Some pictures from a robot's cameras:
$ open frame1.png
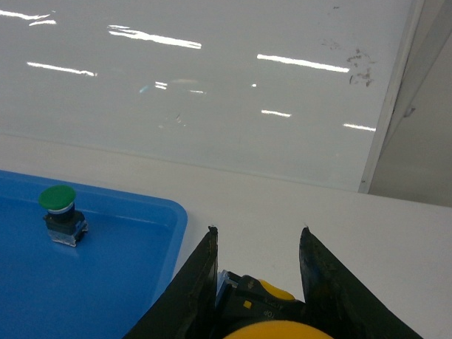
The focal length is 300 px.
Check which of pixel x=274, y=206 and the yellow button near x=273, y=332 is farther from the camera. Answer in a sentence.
Of pixel x=274, y=206 and the yellow button near x=273, y=332, the one farther from the camera is pixel x=274, y=206.

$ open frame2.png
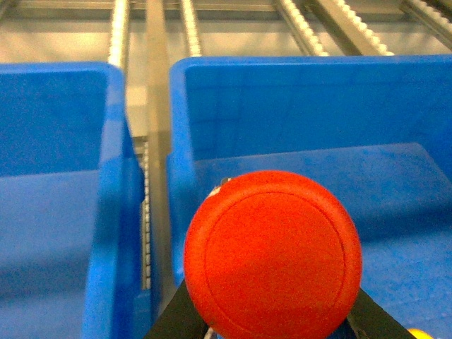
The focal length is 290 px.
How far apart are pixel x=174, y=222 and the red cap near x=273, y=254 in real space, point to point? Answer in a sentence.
From pixel x=174, y=222 to the red cap near x=273, y=254 it is 13.7 centimetres.

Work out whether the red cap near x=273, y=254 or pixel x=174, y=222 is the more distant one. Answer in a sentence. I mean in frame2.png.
Between pixel x=174, y=222 and the red cap near x=273, y=254, the one that lies farther from the camera is pixel x=174, y=222.

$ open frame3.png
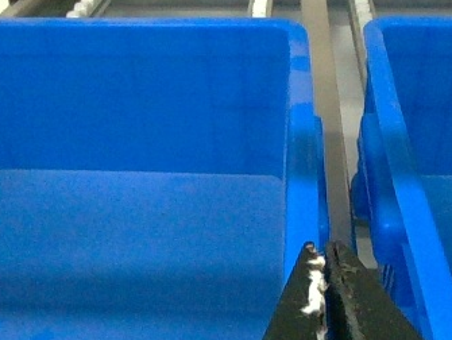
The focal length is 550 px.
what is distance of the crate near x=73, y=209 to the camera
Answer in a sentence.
From the lens, the crate near x=73, y=209 is about 50.0 centimetres away.

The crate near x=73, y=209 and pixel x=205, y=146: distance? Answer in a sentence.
The distance of the crate near x=73, y=209 from pixel x=205, y=146 is about 13.0 centimetres.

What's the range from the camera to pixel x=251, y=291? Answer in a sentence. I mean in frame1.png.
Pixel x=251, y=291 has a depth from the camera of 9.1 centimetres.

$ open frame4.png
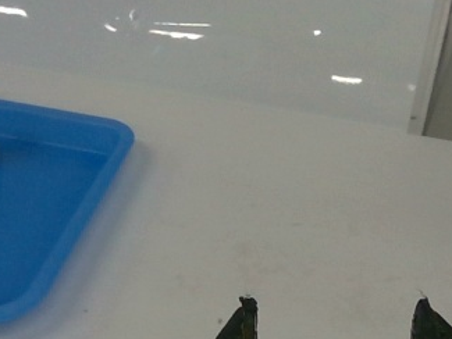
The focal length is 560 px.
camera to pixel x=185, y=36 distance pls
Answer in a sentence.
The range from the camera to pixel x=185, y=36 is 70.7 centimetres.

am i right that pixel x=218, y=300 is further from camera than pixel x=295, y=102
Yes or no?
No.

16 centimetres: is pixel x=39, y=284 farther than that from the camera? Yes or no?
Yes.

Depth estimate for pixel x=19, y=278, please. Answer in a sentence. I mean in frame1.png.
Along the camera's viewing axis, pixel x=19, y=278 is 34.0 centimetres out.

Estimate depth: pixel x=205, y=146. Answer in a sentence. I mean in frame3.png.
Along the camera's viewing axis, pixel x=205, y=146 is 49.5 centimetres out.

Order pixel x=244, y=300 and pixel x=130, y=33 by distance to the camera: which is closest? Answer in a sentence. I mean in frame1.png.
Looking at pixel x=244, y=300 and pixel x=130, y=33, what sits nearer the lens is pixel x=244, y=300.

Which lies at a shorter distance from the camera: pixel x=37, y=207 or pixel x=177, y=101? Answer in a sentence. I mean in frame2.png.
Pixel x=37, y=207 and pixel x=177, y=101 differ in depth, and the closer of them is pixel x=177, y=101.

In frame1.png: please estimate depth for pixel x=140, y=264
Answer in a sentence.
Pixel x=140, y=264 appears at a camera distance of 37.1 centimetres.

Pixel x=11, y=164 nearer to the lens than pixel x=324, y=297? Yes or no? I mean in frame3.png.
No.

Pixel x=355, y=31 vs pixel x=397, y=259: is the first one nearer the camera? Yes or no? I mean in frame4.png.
No.

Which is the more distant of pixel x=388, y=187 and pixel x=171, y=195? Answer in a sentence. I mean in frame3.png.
Of pixel x=388, y=187 and pixel x=171, y=195, the more remote from the camera is pixel x=171, y=195.

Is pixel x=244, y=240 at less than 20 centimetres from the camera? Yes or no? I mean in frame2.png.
Yes.

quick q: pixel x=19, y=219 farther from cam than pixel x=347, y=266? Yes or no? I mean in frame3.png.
Yes.

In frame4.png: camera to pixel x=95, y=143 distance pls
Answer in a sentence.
The distance between the lens and pixel x=95, y=143 is 58.0 centimetres.

